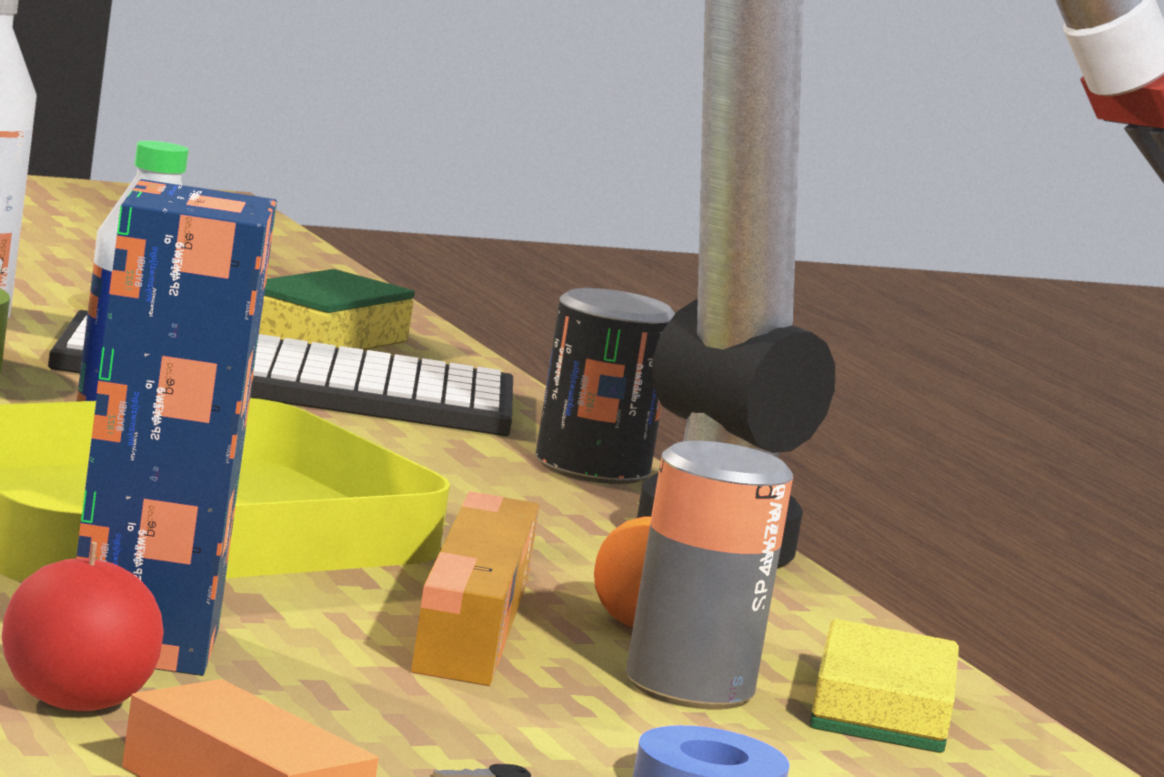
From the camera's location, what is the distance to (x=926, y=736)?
1567 mm

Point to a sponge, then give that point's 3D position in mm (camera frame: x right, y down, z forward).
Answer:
(886, 686), at (150, 147, 1566)

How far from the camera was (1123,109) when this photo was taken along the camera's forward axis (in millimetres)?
2074

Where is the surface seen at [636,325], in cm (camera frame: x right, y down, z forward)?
(3.3, -3.9, 196.2)

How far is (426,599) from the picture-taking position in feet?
5.10

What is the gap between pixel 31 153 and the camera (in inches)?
136.41

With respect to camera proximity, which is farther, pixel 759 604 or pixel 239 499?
pixel 239 499

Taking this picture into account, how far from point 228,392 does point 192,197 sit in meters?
0.10

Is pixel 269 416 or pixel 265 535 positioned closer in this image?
pixel 265 535

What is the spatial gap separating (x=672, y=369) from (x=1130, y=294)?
18.770 feet

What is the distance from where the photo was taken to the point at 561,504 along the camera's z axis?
1.92 m

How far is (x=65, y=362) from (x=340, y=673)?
572mm

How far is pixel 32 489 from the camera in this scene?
1.76 m

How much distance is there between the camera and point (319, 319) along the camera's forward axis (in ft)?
7.22

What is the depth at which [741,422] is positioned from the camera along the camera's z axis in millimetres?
1814

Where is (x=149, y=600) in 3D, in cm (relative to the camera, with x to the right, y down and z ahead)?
(-19.4, 9.5, 142.9)

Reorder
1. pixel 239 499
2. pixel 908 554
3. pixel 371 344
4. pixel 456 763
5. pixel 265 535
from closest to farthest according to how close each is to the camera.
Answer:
pixel 456 763, pixel 265 535, pixel 239 499, pixel 371 344, pixel 908 554

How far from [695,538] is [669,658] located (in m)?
0.06
